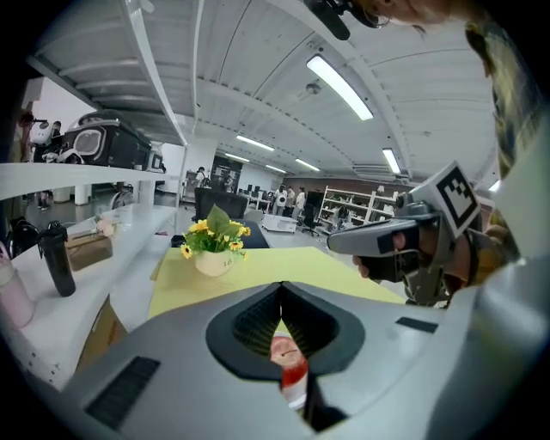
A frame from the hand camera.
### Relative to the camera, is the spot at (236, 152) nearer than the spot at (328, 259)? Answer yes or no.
No

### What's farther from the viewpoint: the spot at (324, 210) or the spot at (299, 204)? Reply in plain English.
That's the spot at (324, 210).

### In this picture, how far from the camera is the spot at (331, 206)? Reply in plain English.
The spot at (331, 206) sits about 15.8 ft away.

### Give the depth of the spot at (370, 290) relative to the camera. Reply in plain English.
1.4 ft.

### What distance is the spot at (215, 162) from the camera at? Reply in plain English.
About 16.1 ft.

